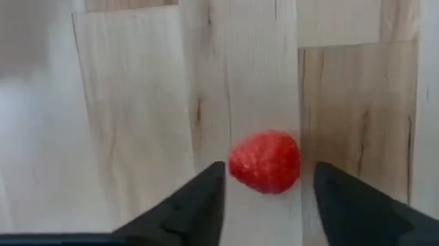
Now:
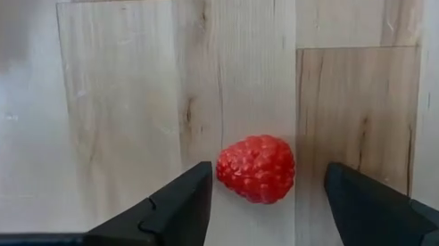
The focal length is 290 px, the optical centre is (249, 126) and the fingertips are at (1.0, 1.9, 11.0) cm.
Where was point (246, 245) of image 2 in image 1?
[258, 232]
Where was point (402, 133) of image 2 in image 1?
[402, 124]
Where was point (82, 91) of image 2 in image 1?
[100, 95]
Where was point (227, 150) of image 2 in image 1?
[236, 147]
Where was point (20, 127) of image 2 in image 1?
[45, 130]
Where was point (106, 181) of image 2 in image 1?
[126, 178]
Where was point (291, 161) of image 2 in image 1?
[296, 154]
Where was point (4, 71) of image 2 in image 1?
[27, 77]
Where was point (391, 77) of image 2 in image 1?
[389, 72]
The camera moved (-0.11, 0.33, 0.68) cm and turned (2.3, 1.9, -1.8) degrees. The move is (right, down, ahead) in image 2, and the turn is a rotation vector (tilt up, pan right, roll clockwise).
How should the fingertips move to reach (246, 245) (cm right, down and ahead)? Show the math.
Same point in image 1: (258, 232)
Lens distortion: small
Without the rotation = (258, 232) rotated by (-2.3, -1.9, 1.8) degrees = (245, 245)
Shift in x = 245 - 246 = -1 px, too small to triangulate
Depth ≈ 11.4 cm
Right of the camera = (x - centre x) · depth / focal length = (246 - 249) · 11.4 / 290 = -0.1 cm
Down from the camera = (y - centre y) · depth / focal length = (245 - 126) · 11.4 / 290 = 4.7 cm
Offset = (right, down, depth) - fingertips = (-0.1, 4.7, 11.4) - (1.0, 1.9, 11.0) = (-1.1, 2.8, 0.4) cm
Between the fingers? no
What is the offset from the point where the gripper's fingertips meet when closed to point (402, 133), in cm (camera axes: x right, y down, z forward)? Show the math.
Same point in image 1: (402, 124)
Lens distortion: small
Without the rotation = (402, 124) rotated by (-2.3, -1.9, 1.8) degrees = (390, 140)
Shift in x = 390 - 402 = -12 px
Pixels from centre = 390 - 249 = 141 px
Depth = (focal length · move right - pixels from centre · move ahead) / shift = (290 · (-0.11) - 141 · 0.68) / (-12) = (-31.9 - 95.88) / (-12) = -127.78 / (-12) = 10.6 cm
Right of the camera = (x - centre x) · depth / focal length = (402 - 249) · 10.6 / 290 = 5.6 cm
Down from the camera = (y - centre y) · depth / focal length = (133 - 126) · 10.6 / 290 = 0.3 cm
Offset = (right, down, depth) - fingertips = (5.6, 0.3, 10.6) - (1.0, 1.9, 11.0) = (4.6, -1.6, -0.4) cm
Between the fingers? maybe
